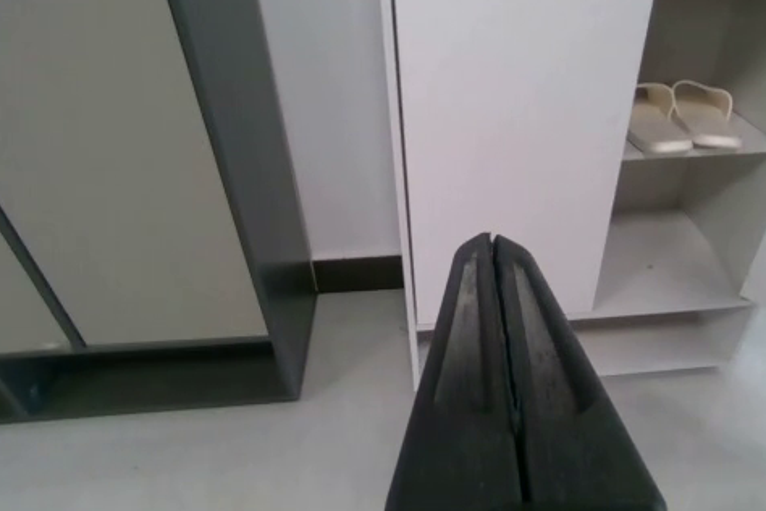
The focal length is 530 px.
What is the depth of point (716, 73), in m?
0.700
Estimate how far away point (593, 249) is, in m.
0.586
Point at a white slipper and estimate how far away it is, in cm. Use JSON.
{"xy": [703, 104], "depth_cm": 64.0}
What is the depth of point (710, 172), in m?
0.730
